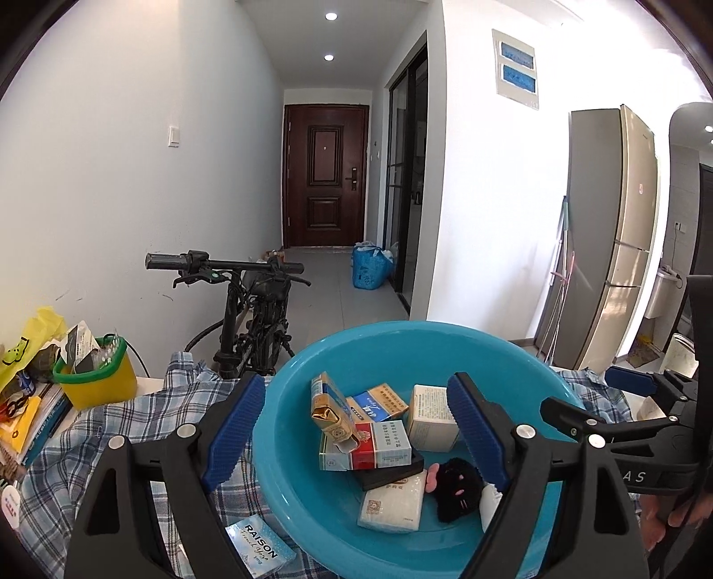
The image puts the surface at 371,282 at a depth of 2.68 m.
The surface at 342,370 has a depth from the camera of 0.34 m.
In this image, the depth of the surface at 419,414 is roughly 0.27 m.
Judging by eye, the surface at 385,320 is 2.15 m from the camera.
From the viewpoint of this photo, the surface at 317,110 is 3.21 m away.
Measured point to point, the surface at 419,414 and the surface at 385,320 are 1.88 m apart.
